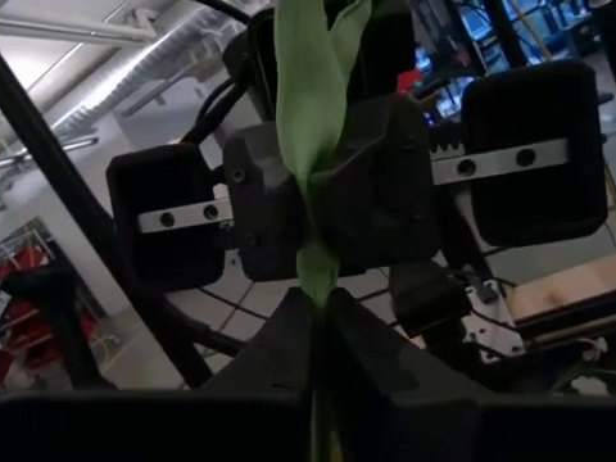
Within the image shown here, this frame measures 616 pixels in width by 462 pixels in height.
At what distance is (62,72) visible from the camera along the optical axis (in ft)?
14.037

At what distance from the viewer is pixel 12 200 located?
4469mm

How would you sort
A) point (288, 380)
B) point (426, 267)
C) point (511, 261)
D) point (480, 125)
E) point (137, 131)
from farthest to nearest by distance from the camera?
point (137, 131), point (511, 261), point (426, 267), point (480, 125), point (288, 380)

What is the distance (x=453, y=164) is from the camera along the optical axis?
6.11 inches

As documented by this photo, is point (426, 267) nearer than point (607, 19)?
Yes

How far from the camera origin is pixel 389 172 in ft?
0.473

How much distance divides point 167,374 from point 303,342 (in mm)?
3680

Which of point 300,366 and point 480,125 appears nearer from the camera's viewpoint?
point 300,366

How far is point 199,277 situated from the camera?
7.11 inches

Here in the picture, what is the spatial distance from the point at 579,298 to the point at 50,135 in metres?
0.742

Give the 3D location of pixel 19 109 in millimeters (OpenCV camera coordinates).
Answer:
(-382, -161, 528)

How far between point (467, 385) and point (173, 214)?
0.470 ft

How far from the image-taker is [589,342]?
497mm

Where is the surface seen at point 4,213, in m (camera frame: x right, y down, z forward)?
(-3.400, -0.195, 4.444)

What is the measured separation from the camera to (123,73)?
4.584 metres

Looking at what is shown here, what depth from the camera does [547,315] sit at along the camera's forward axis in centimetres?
56.6

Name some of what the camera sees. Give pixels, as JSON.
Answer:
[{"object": "green stem", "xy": [312, 277]}]

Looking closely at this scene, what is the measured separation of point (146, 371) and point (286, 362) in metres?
4.076
